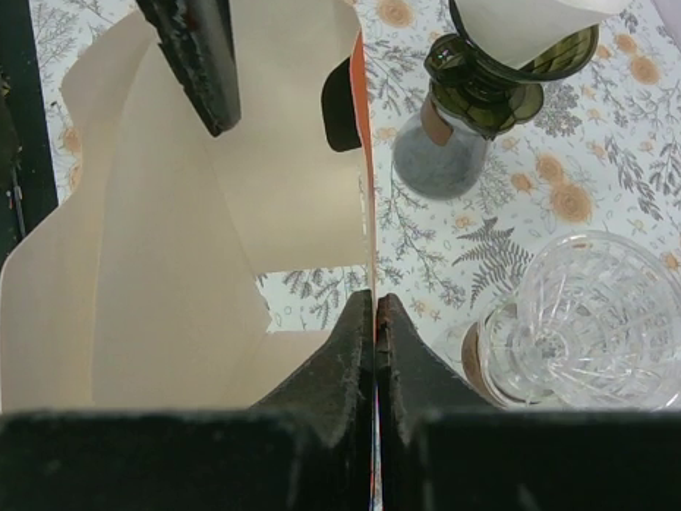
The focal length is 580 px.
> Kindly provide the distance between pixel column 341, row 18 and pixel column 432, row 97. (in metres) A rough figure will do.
0.28
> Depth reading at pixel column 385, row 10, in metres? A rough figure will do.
0.62
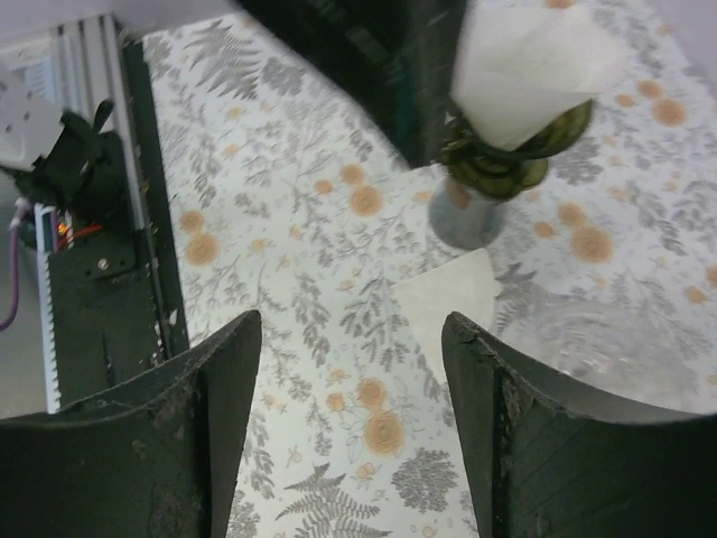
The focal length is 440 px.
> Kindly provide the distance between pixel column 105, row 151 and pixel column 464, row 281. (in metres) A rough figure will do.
0.47
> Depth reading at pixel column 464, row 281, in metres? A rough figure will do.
0.49
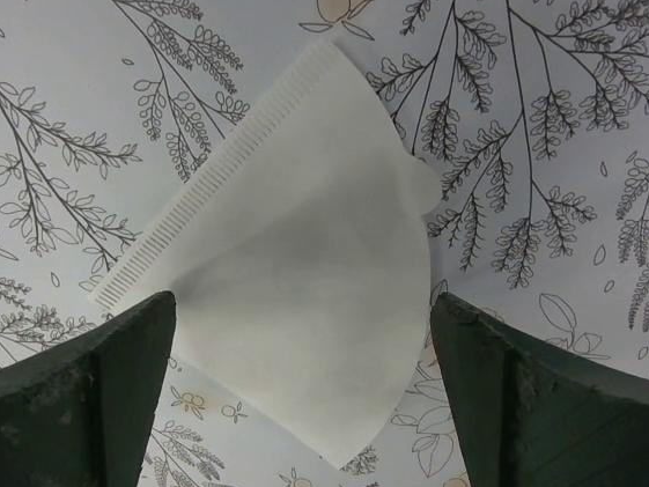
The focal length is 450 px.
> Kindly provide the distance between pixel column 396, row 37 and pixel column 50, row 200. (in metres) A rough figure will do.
0.11
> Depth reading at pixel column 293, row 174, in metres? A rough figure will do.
0.14
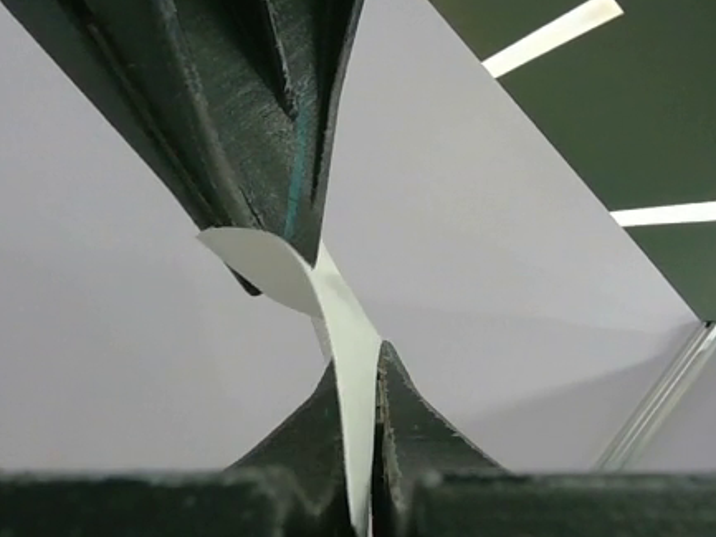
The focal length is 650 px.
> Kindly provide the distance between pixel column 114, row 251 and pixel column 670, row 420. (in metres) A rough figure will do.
0.65
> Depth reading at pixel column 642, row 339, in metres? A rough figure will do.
0.77
